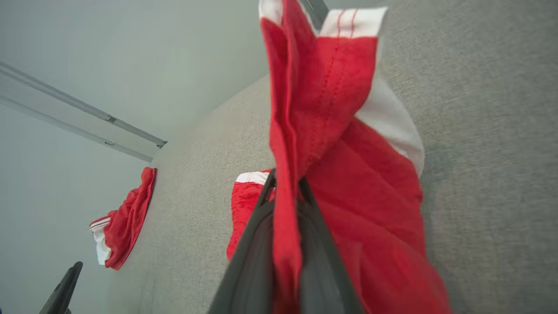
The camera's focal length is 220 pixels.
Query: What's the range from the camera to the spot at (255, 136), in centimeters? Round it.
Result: 30 cm
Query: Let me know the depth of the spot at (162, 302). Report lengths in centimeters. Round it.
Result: 31 cm
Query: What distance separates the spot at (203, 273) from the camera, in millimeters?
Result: 265 mm
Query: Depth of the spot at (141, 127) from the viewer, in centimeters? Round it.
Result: 101 cm
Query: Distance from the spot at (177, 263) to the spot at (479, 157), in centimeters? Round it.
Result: 37 cm
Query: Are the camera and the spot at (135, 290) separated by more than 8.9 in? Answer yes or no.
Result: Yes
